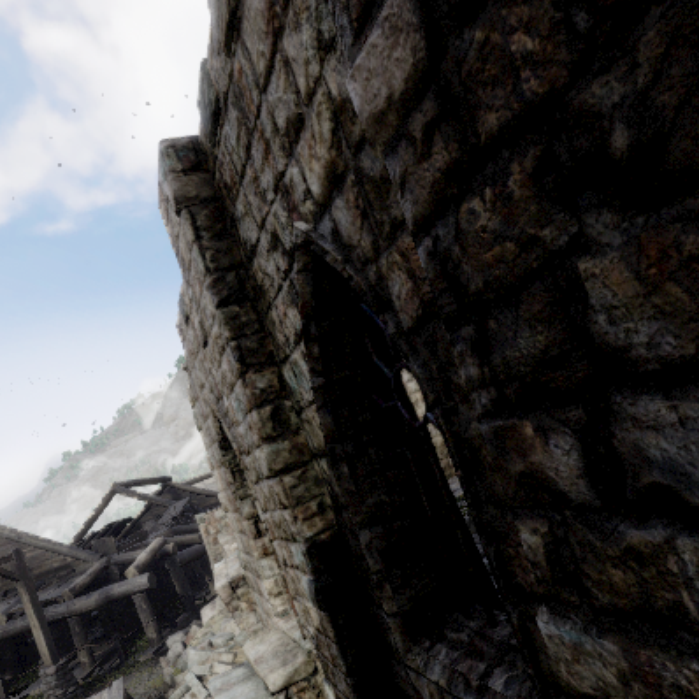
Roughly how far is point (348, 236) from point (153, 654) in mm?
18977

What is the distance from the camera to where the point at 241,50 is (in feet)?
13.6

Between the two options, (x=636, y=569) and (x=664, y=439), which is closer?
(x=664, y=439)

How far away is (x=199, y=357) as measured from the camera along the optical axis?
32.9ft

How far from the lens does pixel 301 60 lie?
10.9 feet

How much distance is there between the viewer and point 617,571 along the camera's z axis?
1.41 m

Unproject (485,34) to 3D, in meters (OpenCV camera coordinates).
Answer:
(0.34, -0.77, 1.44)

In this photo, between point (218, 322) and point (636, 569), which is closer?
point (636, 569)

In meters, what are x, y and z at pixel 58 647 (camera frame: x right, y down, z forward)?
(-10.74, 11.23, 21.75)

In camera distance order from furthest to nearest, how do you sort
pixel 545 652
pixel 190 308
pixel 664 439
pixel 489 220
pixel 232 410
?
pixel 190 308 → pixel 232 410 → pixel 545 652 → pixel 489 220 → pixel 664 439

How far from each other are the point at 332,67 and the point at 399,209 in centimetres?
83

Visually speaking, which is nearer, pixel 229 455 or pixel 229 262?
pixel 229 262

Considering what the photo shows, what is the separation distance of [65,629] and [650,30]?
26.1 m

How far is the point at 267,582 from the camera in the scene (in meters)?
10.5

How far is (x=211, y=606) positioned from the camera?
18010 millimetres

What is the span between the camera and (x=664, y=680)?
1303mm

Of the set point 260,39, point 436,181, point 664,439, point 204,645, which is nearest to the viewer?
point 664,439

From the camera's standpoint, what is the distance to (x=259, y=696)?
8.29 metres

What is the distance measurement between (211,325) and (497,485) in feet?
13.8

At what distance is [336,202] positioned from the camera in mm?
3371

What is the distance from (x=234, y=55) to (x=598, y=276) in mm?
3790

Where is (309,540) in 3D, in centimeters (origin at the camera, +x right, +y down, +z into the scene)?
(-36, 180, 521)

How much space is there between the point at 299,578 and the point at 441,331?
13.4 feet
